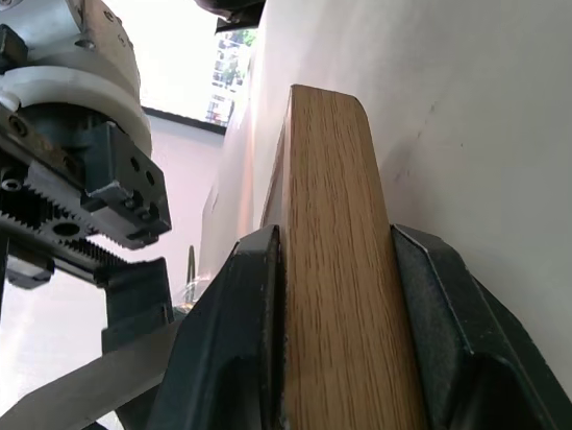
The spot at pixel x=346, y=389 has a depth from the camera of 7 cm.
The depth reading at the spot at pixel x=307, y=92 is 13 cm.
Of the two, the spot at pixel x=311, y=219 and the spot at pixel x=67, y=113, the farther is the spot at pixel x=67, y=113.
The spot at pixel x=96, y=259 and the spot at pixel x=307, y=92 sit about 10 cm from each other.
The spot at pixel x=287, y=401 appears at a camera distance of 7 cm.
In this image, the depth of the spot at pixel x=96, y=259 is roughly 16 cm.
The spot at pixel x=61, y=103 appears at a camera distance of 15 cm.
